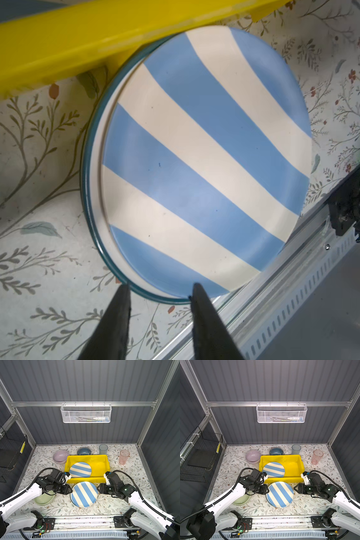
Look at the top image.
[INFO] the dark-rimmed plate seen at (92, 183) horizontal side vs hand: Left.
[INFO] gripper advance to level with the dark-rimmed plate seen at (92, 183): 6cm.
